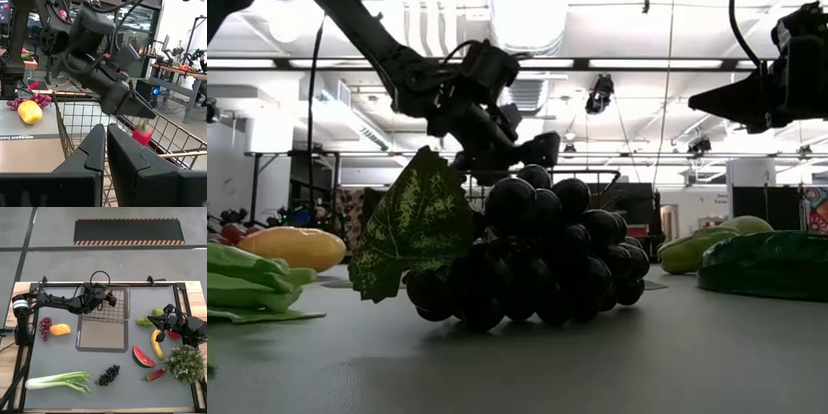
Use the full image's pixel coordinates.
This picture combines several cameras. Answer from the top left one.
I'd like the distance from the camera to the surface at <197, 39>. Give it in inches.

152.7

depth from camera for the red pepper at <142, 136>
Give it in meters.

0.364

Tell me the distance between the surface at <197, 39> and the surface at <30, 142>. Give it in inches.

168.7

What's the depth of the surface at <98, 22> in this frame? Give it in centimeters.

28.6

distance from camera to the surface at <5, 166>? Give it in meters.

0.300

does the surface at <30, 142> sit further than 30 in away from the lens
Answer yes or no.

No

